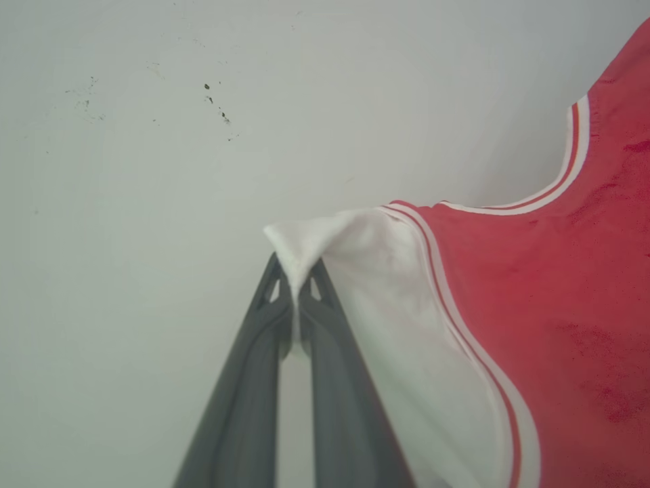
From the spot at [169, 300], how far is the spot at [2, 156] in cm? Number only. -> 19.5
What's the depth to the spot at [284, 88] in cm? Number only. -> 32.5
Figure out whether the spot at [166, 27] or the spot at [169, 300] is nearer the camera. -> spot at [166, 27]
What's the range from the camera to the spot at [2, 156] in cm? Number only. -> 26.1
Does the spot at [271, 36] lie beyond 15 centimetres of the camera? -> Yes
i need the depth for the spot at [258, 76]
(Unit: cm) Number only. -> 31.6
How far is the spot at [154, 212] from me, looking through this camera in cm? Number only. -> 31.6
